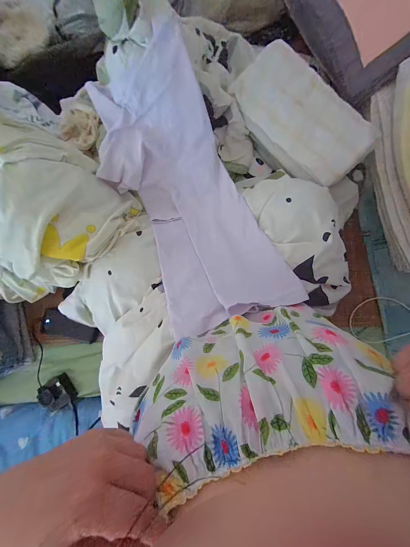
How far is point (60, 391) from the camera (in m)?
0.588
